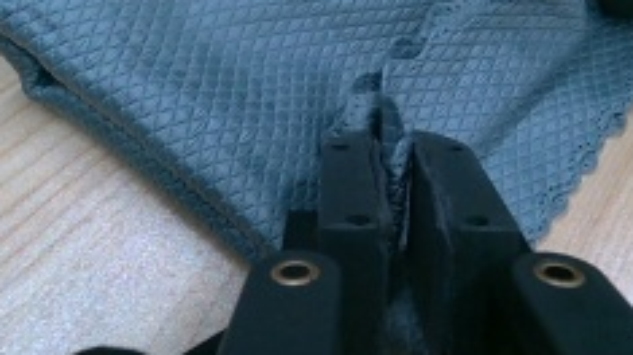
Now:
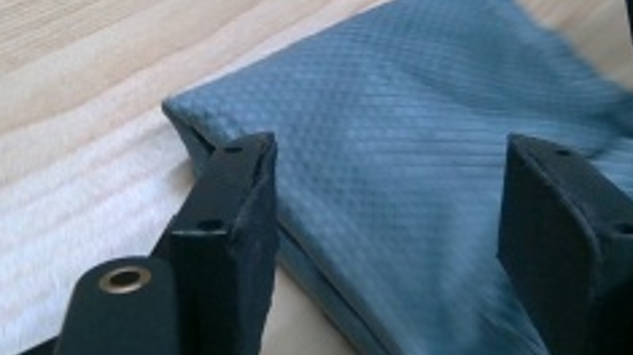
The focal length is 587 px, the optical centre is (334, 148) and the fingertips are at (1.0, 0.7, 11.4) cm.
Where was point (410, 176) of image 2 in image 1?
[276, 46]
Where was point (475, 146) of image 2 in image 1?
[356, 1]
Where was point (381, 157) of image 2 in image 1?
[235, 29]
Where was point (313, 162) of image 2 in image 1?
[144, 44]
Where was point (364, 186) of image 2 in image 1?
[215, 65]
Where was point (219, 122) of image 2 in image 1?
[21, 18]
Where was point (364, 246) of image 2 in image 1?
[215, 130]
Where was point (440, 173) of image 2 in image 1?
[314, 38]
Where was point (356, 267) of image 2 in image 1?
[204, 154]
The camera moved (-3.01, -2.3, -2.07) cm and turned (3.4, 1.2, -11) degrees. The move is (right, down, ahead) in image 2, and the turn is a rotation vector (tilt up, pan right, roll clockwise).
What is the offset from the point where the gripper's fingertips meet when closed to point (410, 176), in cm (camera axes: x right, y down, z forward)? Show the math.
Match in image 1: (276, 46)
Lens distortion: small
Corrected for the turn = (276, 46) rotated by (-3.4, -1.2, 11) degrees = (281, 71)
Shift in x = 281 - 410 = -129 px
Pixels from centre = 281 - 334 = -53 px
Depth = (focal length * move right - pixels from centre * move ahead) / shift = (587 * (-3.01) - (-53) * (-2.07)) / (-129) = (-1766.87 - 109.71) / (-129) = -1876.58 / (-129) = 14.5 cm
Right of the camera = (x - centre x) * depth / focal length = (410 - 334) * 14.5 / 587 = 1.9 cm
Down from the camera = (y - centre y) * depth / focal length = (176 - 148) * 14.5 / 587 = 0.7 cm
From the fingertips = (right, down, depth) - fingertips = (1.9, 0.7, 14.5) - (1.0, 0.7, 11.4) = (0.9, 0.0, 3.1) cm
Is that point where the fingertips would close? no
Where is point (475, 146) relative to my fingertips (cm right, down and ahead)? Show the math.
Match in image 1: (356, 1)
Lens distortion: small
Corrected for the turn = (356, 1) rotated by (-3.4, -1.2, 11) degrees = (368, 43)
Shift in x = 368 - 475 = -107 px
Pixels from centre = 368 - 334 = 34 px
Depth = (focal length * move right - pixels from centre * move ahead) / shift = (587 * (-3.01) - 34 * (-2.07)) / (-107) = (-1766.87 - (-70.38)) / (-107) = -1696.49 / (-107) = 15.9 cm
Right of the camera = (x - centre x) * depth / focal length = (475 - 334) * 15.9 / 587 = 3.8 cm
Down from the camera = (y - centre y) * depth / focal length = (146 - 148) * 15.9 / 587 = -0.1 cm
From the fingertips = (right, down, depth) - fingertips = (3.8, -0.1, 15.9) - (1.0, 0.7, 11.4) = (2.8, -0.8, 4.5) cm
Is that point where the fingertips would close? no
